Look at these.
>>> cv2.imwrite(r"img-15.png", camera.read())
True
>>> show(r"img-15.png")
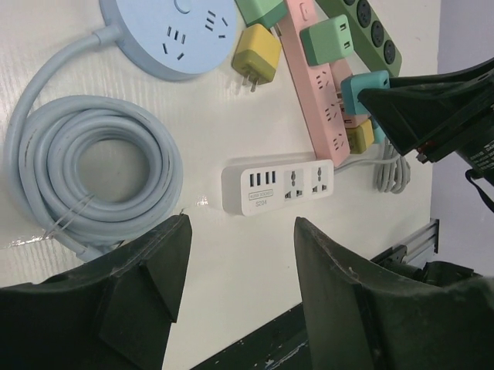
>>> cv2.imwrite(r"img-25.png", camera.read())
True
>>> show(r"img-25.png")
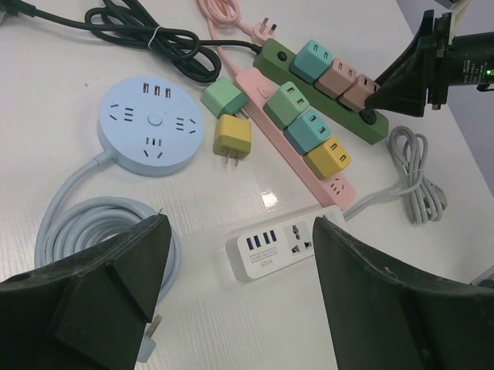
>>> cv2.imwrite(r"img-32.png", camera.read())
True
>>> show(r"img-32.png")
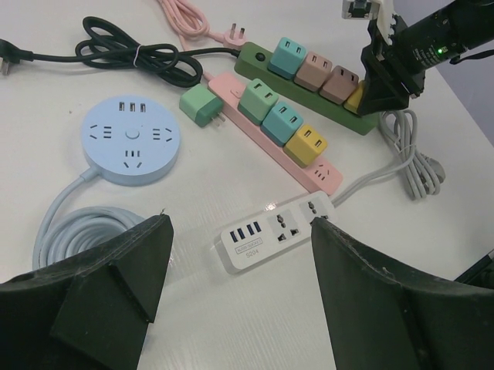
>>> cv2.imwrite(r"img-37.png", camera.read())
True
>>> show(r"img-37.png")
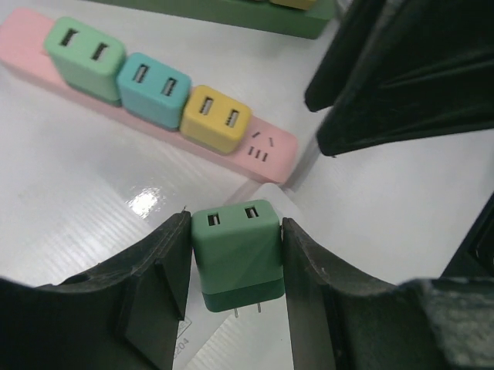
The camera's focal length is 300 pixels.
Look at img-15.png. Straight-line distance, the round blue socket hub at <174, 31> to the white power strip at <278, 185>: 6.9 inches.
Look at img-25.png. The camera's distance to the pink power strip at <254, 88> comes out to 15.7 inches.
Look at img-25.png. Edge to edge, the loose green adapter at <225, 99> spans 1.9 inches.
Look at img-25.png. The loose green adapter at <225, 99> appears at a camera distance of 14.6 inches.
